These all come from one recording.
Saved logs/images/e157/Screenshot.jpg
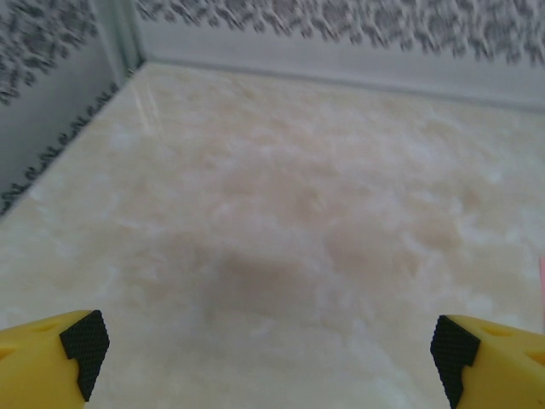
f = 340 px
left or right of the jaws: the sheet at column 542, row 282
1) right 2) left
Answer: 1)
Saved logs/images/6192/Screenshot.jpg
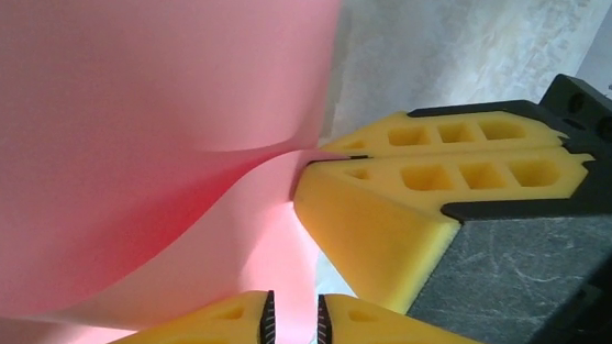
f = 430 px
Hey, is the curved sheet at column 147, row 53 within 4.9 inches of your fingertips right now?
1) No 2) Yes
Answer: 2)
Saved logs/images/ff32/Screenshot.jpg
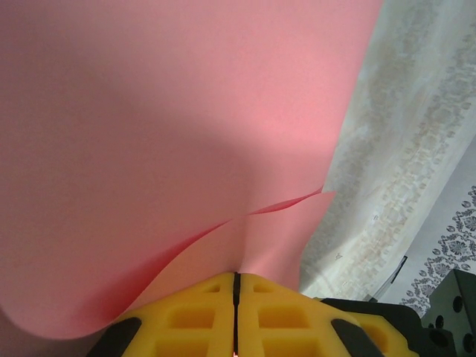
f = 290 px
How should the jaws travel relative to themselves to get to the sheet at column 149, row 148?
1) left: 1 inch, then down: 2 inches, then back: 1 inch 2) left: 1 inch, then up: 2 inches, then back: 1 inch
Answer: 2)
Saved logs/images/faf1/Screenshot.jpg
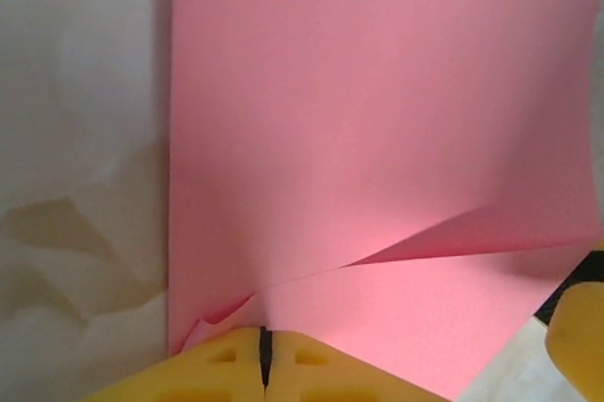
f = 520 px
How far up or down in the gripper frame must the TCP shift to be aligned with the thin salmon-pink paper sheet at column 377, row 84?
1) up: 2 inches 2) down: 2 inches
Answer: 1)
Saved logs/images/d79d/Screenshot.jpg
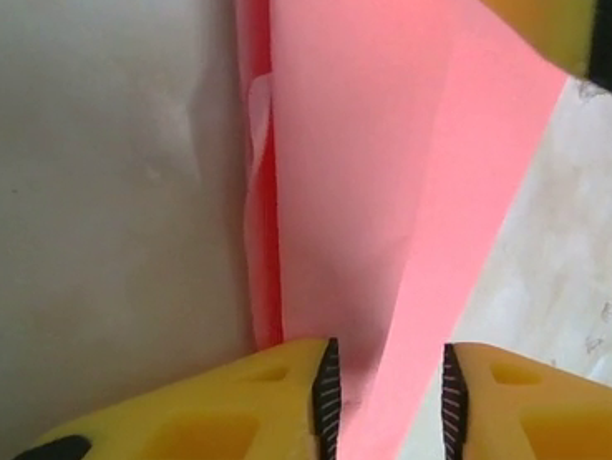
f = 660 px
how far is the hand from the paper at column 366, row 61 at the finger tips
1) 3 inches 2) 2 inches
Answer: 2)
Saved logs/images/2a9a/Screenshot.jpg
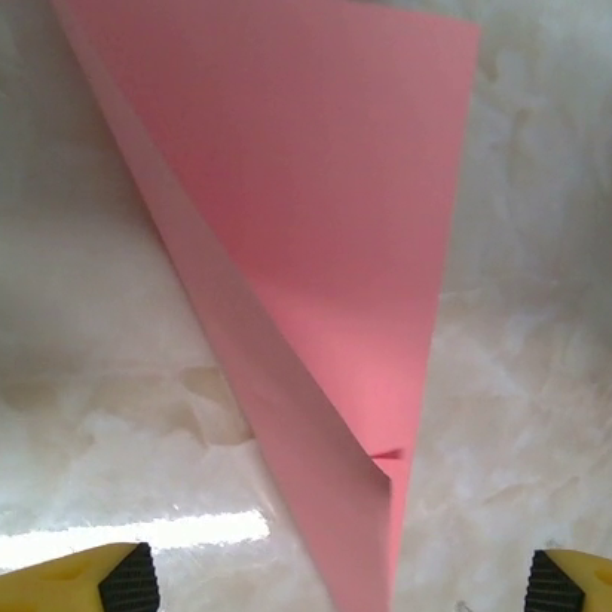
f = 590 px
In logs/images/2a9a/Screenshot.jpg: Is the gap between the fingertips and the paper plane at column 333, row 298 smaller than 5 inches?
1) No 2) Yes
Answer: 2)
